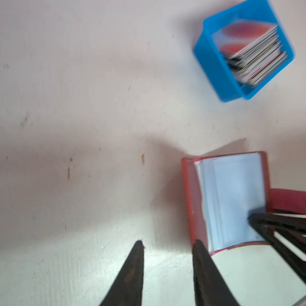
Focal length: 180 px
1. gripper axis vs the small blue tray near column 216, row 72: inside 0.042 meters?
No
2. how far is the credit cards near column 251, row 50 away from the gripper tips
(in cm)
My estimate: 22.6 centimeters.
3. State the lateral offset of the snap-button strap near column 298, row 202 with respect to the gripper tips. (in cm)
My estimate is 14.1 centimeters right.
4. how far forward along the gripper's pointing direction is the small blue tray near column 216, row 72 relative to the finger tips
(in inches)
That'd be 6.6 inches.
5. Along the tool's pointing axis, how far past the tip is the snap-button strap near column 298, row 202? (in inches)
Still 3.5 inches.
